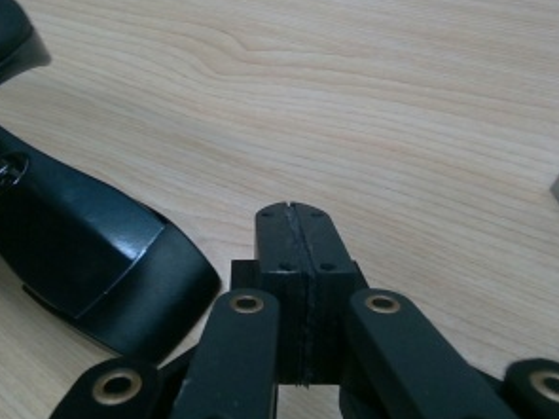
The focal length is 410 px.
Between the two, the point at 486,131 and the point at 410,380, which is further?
the point at 486,131

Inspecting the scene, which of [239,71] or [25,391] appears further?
[239,71]

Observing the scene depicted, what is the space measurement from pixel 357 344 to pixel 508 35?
0.211 meters

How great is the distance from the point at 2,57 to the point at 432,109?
16.8 cm

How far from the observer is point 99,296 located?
12.9cm

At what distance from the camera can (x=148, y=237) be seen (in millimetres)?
141

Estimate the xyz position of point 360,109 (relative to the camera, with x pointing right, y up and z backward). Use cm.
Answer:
(3.7, 4.6, -19.2)

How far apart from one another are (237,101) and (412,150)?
87 mm

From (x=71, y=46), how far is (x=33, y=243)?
6.63 inches

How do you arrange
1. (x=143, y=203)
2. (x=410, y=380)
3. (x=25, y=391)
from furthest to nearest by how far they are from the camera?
(x=143, y=203) → (x=25, y=391) → (x=410, y=380)

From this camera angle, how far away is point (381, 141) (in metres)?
0.178

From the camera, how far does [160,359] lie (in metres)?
0.128

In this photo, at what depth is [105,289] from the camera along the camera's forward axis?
5.14 inches

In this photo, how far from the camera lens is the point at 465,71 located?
0.200 m

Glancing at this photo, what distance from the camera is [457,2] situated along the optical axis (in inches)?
9.28

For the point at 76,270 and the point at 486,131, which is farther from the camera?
the point at 486,131

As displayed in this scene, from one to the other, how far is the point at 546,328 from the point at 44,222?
6.77 inches

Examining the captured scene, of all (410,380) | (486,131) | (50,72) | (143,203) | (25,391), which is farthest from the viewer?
(50,72)

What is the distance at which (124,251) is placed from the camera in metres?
0.138

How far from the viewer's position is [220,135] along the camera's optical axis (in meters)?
0.190

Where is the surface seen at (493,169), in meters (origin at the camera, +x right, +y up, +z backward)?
(0.082, 0.015, -0.163)

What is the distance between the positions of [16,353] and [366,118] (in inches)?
6.53

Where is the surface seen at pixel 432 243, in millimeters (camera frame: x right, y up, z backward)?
(53, -12, -146)
